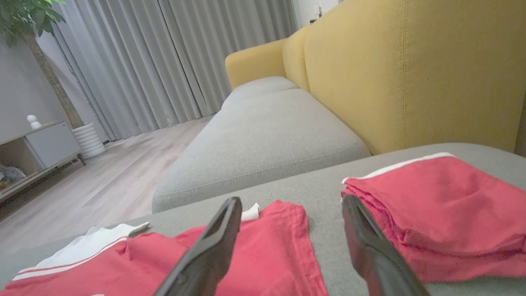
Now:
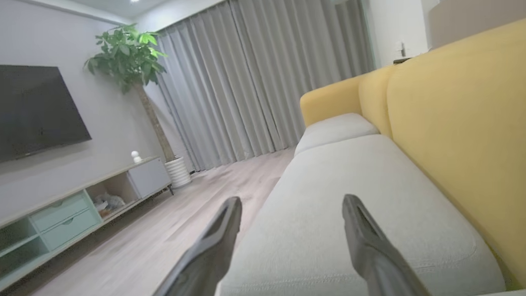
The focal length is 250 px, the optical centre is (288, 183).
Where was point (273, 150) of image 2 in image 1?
[199, 116]
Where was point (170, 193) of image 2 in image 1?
[82, 164]
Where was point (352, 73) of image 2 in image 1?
[277, 39]
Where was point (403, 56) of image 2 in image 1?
[321, 20]
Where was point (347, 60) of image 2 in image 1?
[272, 28]
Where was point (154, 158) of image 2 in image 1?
[57, 123]
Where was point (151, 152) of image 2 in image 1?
[52, 117]
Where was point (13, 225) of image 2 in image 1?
out of view
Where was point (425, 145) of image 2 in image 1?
[331, 87]
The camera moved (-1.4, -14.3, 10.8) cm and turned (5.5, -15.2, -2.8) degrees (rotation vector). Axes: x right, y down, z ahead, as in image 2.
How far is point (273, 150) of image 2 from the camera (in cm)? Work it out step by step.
Match in image 1: (199, 116)
Lens distortion: small
With the camera's turn undone = (199, 116) rotated by (-5.5, 15.2, 2.8) degrees = (272, 142)
Parallax in y = 142 - 150 = -8 px, too small to triangulate
Estimated depth: about 371.9 cm
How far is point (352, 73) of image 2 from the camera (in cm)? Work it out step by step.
Match in image 1: (277, 39)
Lens distortion: small
With the camera's turn undone = (277, 39) rotated by (-5.5, 15.2, 2.8) degrees = (350, 67)
Parallax in y = 67 - 73 = -6 px, too small to triangulate
Estimated depth: about 321.2 cm
